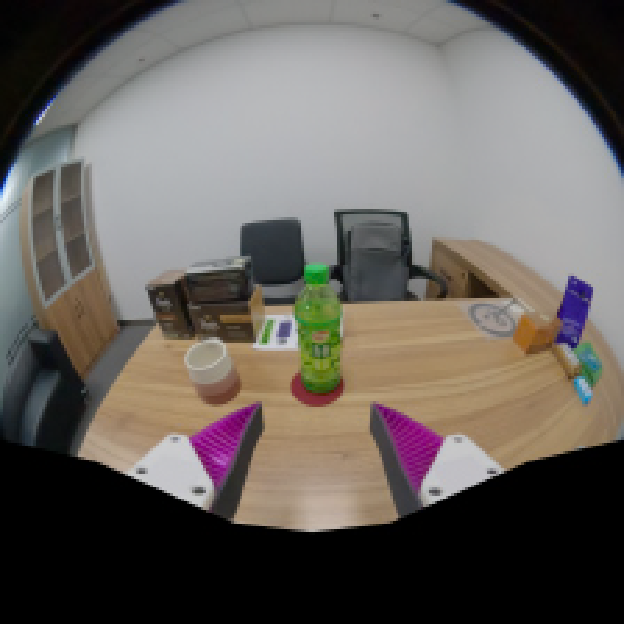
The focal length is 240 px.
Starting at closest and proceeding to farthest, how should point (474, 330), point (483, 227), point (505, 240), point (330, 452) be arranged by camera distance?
point (330, 452)
point (474, 330)
point (505, 240)
point (483, 227)

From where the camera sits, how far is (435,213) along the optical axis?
1.463 meters

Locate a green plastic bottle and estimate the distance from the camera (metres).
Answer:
[321,327], 0.314 metres

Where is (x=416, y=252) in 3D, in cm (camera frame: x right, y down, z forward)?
(74.5, -42.4, 161.9)

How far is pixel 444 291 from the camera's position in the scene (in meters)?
1.011

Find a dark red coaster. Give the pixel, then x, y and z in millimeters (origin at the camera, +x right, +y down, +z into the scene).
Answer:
(318, 394), at (9, 135, 377)

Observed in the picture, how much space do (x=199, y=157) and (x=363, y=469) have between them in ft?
6.068

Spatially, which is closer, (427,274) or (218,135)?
(427,274)

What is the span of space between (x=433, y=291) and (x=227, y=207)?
1.456 meters

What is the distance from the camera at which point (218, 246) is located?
163.7 centimetres

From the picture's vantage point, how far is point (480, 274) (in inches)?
32.53

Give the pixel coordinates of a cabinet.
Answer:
[62, 252]

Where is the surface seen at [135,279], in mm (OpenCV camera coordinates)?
(-1631, -280, 1767)

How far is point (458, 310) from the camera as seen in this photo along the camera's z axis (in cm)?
57.5

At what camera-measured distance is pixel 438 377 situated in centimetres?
38.4

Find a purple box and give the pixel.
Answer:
[575,307]

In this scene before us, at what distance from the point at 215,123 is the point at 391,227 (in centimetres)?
135.7

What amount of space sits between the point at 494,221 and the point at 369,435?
151.4 cm

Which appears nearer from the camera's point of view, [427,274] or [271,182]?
[427,274]

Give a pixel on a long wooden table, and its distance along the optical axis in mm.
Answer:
(419, 391), 364 mm

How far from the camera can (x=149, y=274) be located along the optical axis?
174.1 centimetres

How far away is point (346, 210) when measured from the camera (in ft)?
4.012
